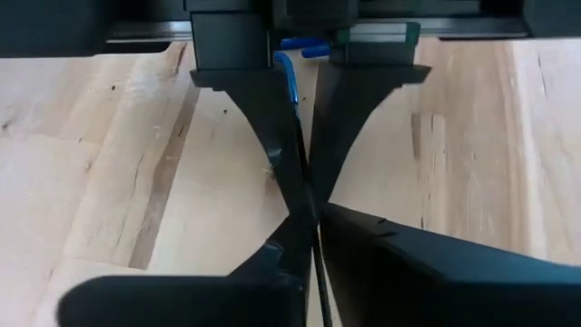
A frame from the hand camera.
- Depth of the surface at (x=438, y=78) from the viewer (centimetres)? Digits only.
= 16.6
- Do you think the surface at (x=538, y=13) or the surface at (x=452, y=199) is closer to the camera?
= surface at (x=538, y=13)
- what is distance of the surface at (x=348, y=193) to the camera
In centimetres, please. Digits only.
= 14.4
